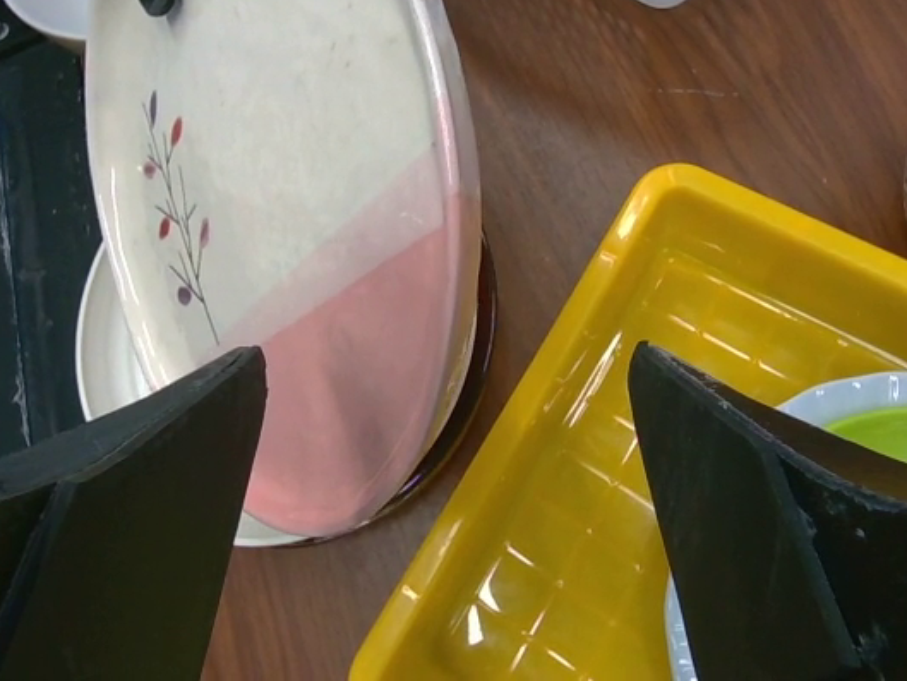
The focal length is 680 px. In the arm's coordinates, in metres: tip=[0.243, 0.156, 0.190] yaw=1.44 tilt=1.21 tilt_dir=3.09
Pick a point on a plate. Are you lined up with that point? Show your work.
Plate: at (283, 139)
Spot straight below the gripper: (444, 361)
Gap right in the image ≈ -0.044 m
Gap up in the image ≈ 0.062 m
Image right, in the arm's axes = (cos(yaw), sin(yaw)) = (cos(1.44), sin(1.44)) = (0.130, 0.991)
Image up, in the arm's axes = (-sin(yaw), cos(yaw)) = (-0.991, 0.130)
Move = gap right × image right + gap up × image up = -0.044 × (0.130, 0.991) + 0.062 × (-0.991, 0.130) = (-0.067, -0.036) m
Goal = tip + move = (0.243, 0.156) + (-0.067, -0.036) = (0.176, 0.120) m
Length of the move = √((-0.067)² + (-0.036)²) = 0.076 m
Lined up (within 0.02 m)? 0.076 ≥ 0.02, so no
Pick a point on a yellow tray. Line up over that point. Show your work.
Yellow tray: at (534, 578)
Spot straight below the gripper: (444, 361)
Gap right in the image ≈ 0.002 m
Gap up in the image ≈ -0.060 m
Image right, in the arm's axes = (cos(yaw), sin(yaw)) = (cos(1.44), sin(1.44)) = (0.130, 0.991)
Image up, in the arm's axes = (-sin(yaw), cos(yaw)) = (-0.991, 0.130)
Move = gap right × image right + gap up × image up = 0.002 × (0.130, 0.991) + (-0.060) × (-0.991, 0.130) = (0.060, -0.006) m
Goal = tip + move = (0.243, 0.156) + (0.060, -0.006) = (0.303, 0.150) m
Length of the move = √(0.060² + (-0.006)²) = 0.060 m
Lined up before the move (within 0.02 m)? 0.060 ≥ 0.02, so no
